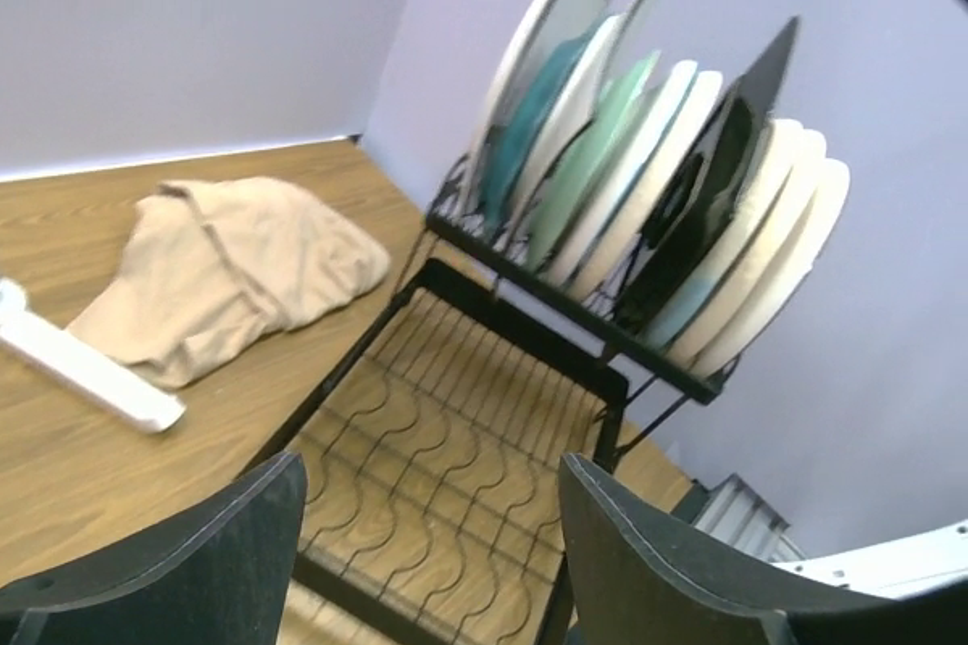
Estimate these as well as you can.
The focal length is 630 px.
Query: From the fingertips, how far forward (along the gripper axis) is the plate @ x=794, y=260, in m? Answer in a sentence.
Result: For the fingertips to be even with the plate @ x=794, y=260, the arm must advance 0.255m.
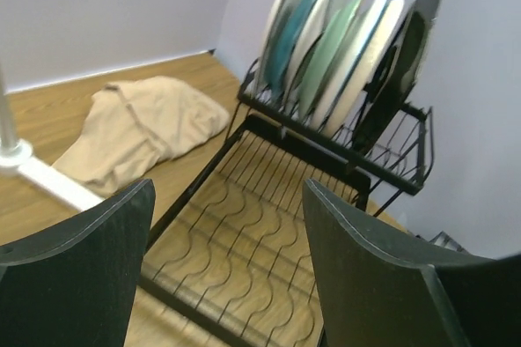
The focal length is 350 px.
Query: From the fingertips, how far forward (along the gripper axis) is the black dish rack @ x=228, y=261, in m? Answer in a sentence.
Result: For the fingertips to be even with the black dish rack @ x=228, y=261, the arm must advance 0.120m.
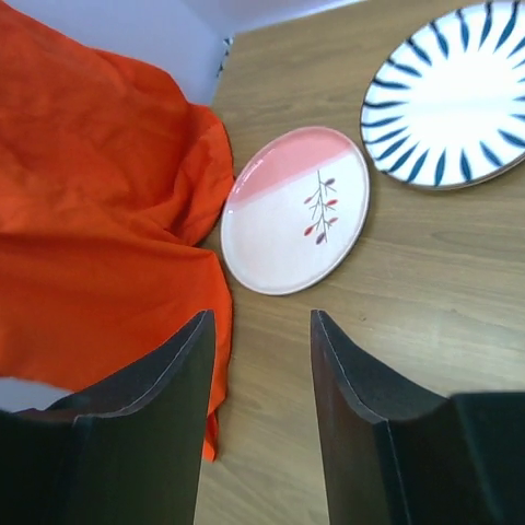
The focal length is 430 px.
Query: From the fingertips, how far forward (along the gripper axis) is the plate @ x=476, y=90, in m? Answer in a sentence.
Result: For the fingertips to be even with the plate @ x=476, y=90, the arm must advance 0.316m.
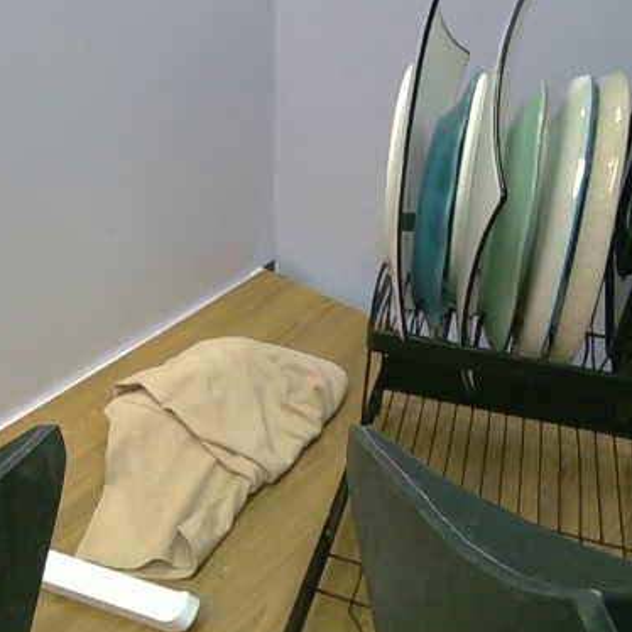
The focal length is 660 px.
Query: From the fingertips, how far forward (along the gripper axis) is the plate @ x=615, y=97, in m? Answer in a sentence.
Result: For the fingertips to be even with the plate @ x=615, y=97, the arm must advance 0.295m.
